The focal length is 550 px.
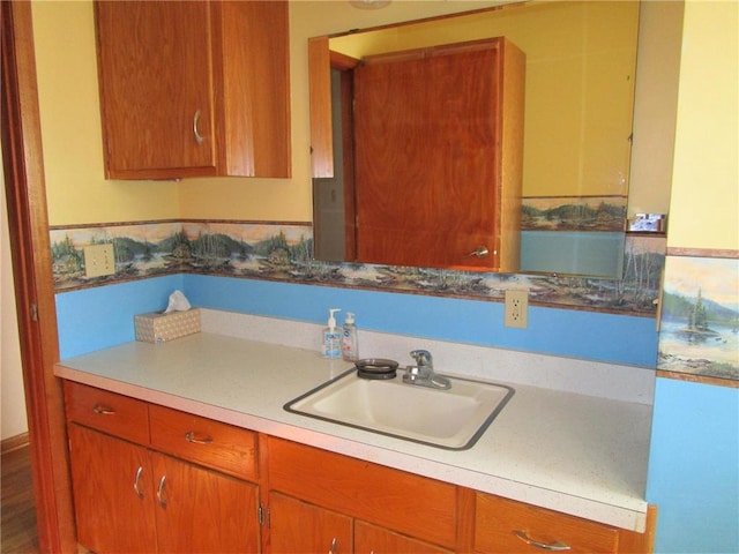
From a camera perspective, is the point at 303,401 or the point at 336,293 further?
the point at 336,293

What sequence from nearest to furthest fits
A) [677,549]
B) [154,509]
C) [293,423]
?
[677,549], [293,423], [154,509]

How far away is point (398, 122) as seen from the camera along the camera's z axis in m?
1.84

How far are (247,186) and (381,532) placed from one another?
139 cm

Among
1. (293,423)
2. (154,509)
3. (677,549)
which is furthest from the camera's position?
(154,509)

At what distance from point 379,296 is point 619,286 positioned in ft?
2.55

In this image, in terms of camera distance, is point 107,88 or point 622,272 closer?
point 622,272

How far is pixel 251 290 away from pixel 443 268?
845 mm

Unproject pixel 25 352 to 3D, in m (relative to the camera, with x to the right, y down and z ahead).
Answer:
(-1.22, 0.27, 1.96)

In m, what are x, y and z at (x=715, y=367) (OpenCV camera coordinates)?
(0.61, 0.16, 0.97)

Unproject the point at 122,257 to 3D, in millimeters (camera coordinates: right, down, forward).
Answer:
(-969, -75, 2170)

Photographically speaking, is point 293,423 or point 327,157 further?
point 327,157

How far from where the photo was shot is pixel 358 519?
1.37m

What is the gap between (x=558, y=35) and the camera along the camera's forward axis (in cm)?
155

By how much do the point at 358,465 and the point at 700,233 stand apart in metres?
0.89

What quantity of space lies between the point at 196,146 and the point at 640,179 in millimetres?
1347

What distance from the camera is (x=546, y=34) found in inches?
61.5

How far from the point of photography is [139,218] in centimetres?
223

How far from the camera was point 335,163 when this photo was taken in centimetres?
198

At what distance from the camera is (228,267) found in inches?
90.1

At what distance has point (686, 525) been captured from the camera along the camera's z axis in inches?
40.6

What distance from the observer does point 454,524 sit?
4.09 feet

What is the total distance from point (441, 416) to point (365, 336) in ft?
1.43
